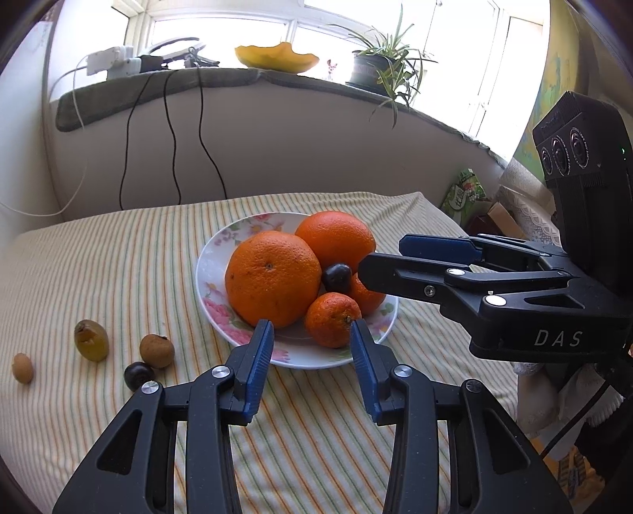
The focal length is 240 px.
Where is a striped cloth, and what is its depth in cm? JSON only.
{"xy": [118, 256], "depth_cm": 20.6}
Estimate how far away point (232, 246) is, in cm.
22.7
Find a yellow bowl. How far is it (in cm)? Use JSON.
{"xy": [277, 57], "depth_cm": 33.4}
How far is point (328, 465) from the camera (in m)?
0.119
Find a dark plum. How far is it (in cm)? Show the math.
Position in the image: (336, 276)
Opposite edges: (322, 276), (351, 280)
Span in pixels = sqrt((351 - 322)^2 + (280 - 276)^2) = 29 px
True span ≈ 2.3 cm
Depth = focal length * true span / span in pixels = 240 * 2.3 / 29 = 19.0 cm
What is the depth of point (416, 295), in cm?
10.0
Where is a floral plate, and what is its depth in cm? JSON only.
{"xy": [209, 272], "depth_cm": 19.1}
